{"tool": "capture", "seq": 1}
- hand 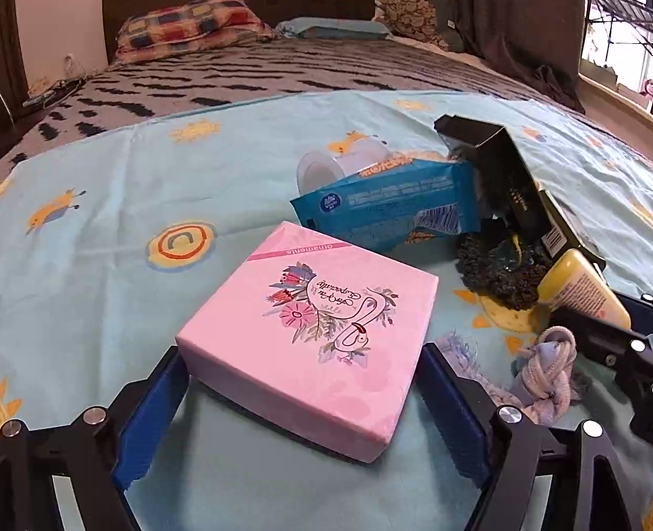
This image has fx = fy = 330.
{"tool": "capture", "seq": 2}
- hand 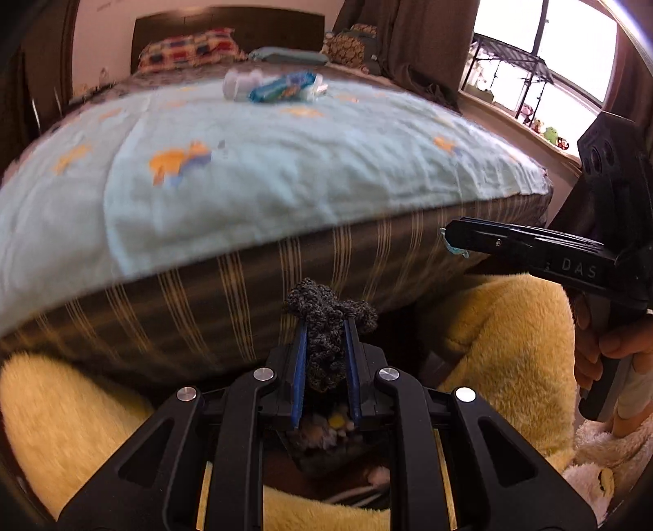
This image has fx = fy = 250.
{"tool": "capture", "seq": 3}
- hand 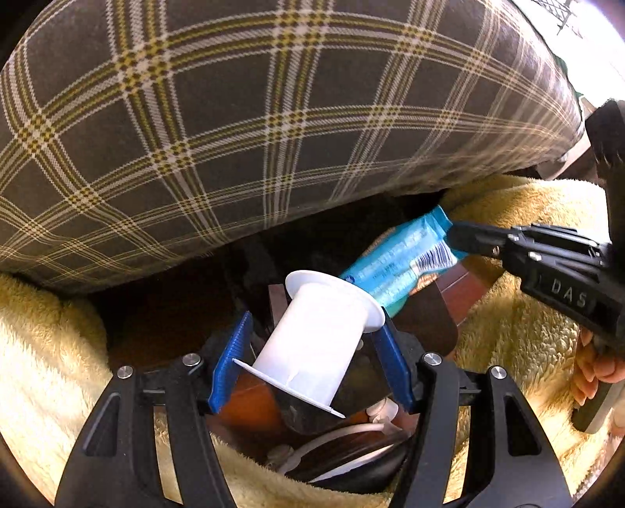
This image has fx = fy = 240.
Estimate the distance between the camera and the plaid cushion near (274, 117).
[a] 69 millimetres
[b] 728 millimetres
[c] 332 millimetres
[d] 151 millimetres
[a]
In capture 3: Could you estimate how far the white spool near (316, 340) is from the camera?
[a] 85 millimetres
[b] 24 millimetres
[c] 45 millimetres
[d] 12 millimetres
[a]
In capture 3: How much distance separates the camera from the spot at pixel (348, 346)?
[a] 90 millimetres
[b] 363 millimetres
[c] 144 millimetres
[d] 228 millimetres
[a]
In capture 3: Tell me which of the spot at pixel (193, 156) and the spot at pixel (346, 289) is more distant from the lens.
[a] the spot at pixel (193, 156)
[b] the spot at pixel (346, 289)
[b]
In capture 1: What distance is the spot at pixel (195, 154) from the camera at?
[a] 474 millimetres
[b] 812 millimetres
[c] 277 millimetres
[c]
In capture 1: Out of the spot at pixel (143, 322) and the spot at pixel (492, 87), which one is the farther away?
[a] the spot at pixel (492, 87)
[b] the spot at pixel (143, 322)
[a]
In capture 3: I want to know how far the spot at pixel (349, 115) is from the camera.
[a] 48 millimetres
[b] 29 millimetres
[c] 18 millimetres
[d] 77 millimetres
[d]
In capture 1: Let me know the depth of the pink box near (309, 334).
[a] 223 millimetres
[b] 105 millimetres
[b]
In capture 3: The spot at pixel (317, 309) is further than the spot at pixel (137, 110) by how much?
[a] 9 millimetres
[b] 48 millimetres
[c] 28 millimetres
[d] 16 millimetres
[b]
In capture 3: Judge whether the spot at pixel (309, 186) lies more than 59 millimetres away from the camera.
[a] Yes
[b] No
[a]
